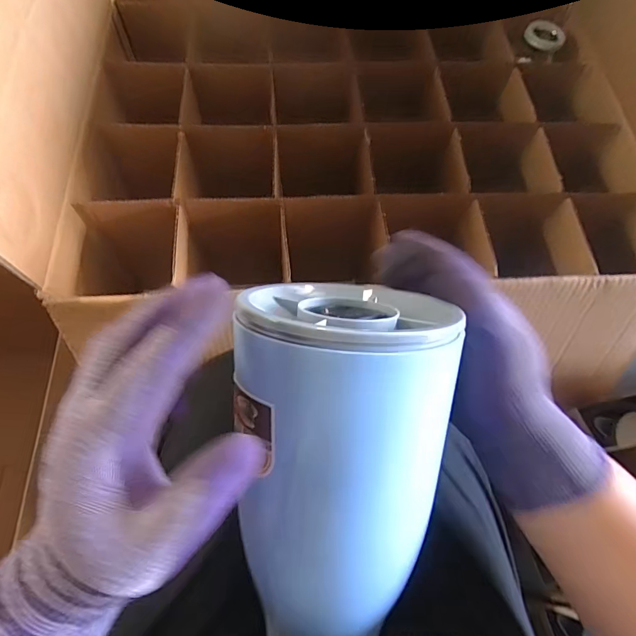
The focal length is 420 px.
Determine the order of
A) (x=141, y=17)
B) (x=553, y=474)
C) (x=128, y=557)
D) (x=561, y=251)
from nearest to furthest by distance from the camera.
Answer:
(x=128, y=557) < (x=553, y=474) < (x=561, y=251) < (x=141, y=17)

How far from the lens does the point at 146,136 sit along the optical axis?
2.039 feet

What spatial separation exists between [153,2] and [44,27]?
28.6 centimetres

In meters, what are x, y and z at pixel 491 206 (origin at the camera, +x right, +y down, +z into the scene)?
(0.243, -0.157, 0.588)

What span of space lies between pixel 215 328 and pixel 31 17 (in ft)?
1.543

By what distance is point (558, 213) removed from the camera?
54.2 centimetres

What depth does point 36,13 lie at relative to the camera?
44.3 centimetres

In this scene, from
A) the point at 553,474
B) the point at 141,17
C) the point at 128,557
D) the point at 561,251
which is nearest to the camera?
the point at 128,557

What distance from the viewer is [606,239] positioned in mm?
709

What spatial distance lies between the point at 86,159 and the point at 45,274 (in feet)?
0.593

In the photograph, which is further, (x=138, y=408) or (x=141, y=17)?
(x=141, y=17)

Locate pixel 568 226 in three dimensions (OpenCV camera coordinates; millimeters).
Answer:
(314, -115, 525)

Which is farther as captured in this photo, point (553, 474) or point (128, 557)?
point (553, 474)

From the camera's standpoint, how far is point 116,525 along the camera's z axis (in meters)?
0.173

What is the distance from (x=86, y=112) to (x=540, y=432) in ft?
2.014

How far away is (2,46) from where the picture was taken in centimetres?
38.9

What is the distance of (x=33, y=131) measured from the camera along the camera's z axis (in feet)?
1.410

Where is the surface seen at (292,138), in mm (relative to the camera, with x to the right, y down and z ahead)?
(-35, -247, 576)

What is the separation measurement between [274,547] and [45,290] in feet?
1.169

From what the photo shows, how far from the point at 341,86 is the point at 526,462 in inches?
23.08

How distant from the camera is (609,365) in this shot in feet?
1.927

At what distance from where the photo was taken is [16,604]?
193 mm
